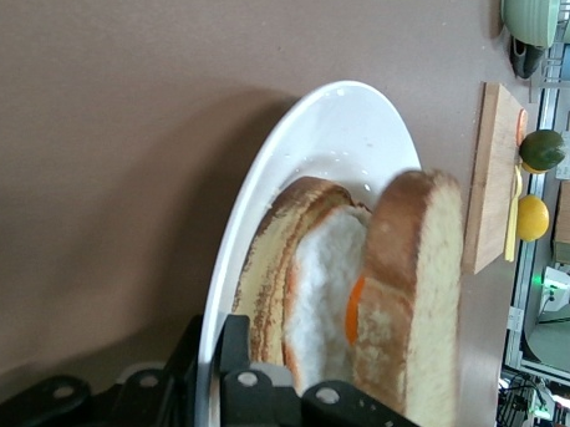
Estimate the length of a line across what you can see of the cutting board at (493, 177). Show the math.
Actual size ≈ 24.0 cm
Edge pixels: (482, 268), (505, 88)
Size in the image = √((505 - 482)² + (268 - 88)²) = 181 px
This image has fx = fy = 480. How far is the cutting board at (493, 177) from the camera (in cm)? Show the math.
Depth = focal length × actual size / size in the image = 480 × 24.0 / 181 = 63.6 cm
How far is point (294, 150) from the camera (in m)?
0.192
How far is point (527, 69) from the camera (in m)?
0.763
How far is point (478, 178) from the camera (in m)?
0.596
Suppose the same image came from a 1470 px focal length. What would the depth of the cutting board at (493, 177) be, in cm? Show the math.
Depth = focal length × actual size / size in the image = 1470 × 24.0 / 181 = 194.9 cm
